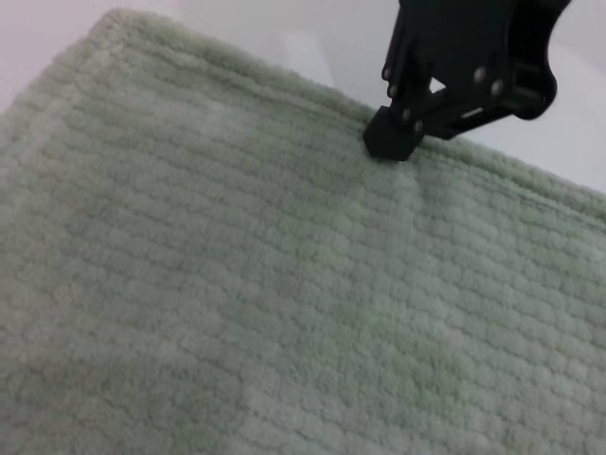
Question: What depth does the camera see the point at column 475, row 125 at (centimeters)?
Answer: 21.6 cm.

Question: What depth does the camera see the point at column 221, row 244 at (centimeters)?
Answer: 23.1 cm.

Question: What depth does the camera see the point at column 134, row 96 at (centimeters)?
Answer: 26.2 cm.

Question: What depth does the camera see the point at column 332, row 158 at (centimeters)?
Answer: 25.9 cm.

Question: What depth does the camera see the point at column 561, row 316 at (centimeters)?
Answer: 23.4 cm.

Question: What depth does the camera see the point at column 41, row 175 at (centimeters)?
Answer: 23.6 cm.

